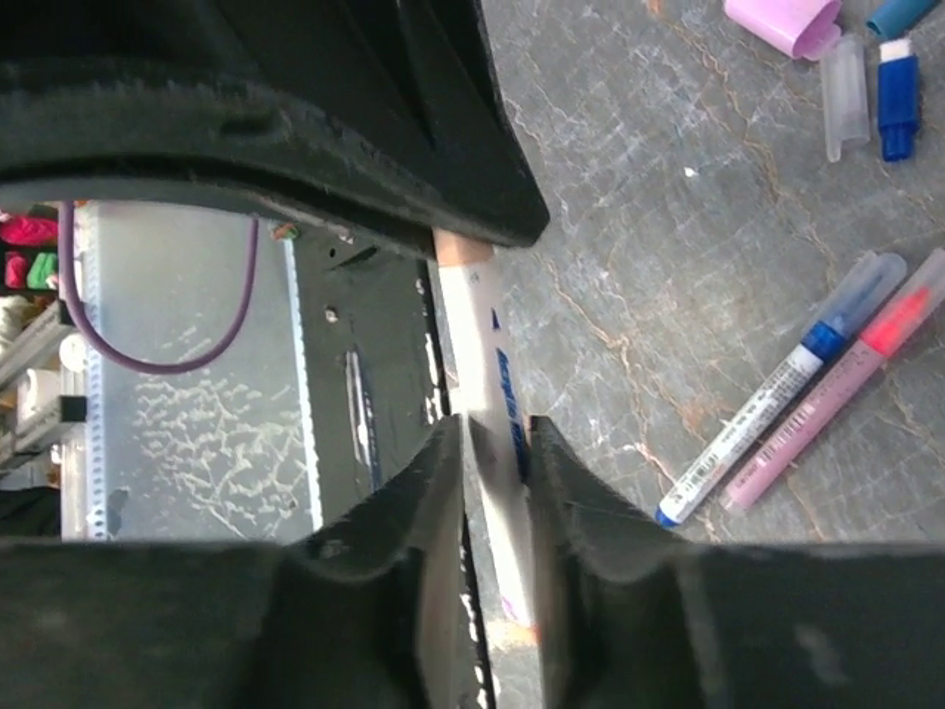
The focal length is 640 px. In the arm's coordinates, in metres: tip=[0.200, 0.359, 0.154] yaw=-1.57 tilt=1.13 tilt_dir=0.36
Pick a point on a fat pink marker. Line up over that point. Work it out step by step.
Fat pink marker: pixel (942, 272)
Spot straight below the gripper: (708, 432)
Error right in the image ≈ 0.085 m
Error up in the image ≈ 0.053 m
Image right, in the arm's axes = (cos(yaw), sin(yaw)) = (cos(-1.57), sin(-1.57)) = (0.001, -1.000)
Image up, in the arm's axes = (-sin(yaw), cos(yaw)) = (1.000, 0.001)
Move = error right × image right + error up × image up = 0.085 × (0.001, -1.000) + 0.053 × (1.000, 0.001) = (0.053, -0.085) m
Target = tip + move = (0.200, 0.359) + (0.053, -0.085) = (0.253, 0.274) m
Distance to move = √(0.053² + (-0.085)²) = 0.100 m
Already lined up (within 0.02 m)? 0.100 ≥ 0.02, so no
